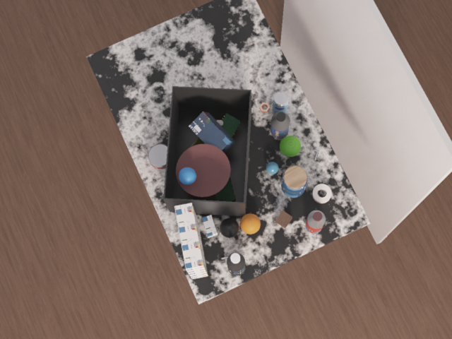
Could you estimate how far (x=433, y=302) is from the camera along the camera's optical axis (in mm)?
3664

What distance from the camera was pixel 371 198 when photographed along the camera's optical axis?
11.260 feet

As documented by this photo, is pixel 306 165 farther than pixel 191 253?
Yes

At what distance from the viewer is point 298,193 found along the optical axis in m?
2.80

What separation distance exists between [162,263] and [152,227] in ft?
0.56

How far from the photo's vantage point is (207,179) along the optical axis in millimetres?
2738

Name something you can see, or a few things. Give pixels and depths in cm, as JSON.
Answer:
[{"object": "block", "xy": [283, 219], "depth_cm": 280.8}, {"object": "can", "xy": [158, 156], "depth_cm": 287.8}]

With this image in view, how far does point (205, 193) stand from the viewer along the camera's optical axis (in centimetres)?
271.5

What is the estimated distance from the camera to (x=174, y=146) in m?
2.85

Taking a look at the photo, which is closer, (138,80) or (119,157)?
(138,80)

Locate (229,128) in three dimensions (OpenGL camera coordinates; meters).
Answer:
(0.013, 0.141, -2.846)

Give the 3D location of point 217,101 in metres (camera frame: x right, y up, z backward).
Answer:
(-0.030, 0.233, -2.856)

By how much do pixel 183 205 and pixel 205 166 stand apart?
214 mm

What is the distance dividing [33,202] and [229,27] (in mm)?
1372

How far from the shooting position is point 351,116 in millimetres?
3156

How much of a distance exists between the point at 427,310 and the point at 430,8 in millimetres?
1430

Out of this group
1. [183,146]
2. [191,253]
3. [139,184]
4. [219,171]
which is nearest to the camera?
[191,253]

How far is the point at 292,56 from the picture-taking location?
12.097ft
